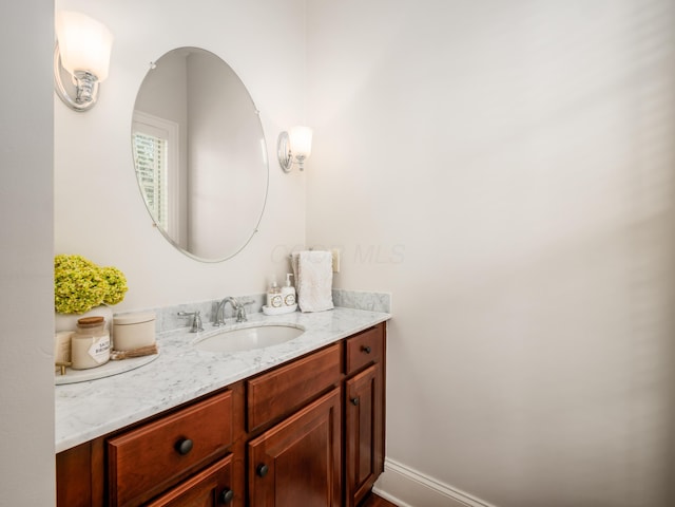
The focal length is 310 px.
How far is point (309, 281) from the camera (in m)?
1.577
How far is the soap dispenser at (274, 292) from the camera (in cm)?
149.7
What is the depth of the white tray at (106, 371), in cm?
76.9
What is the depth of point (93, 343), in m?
0.794
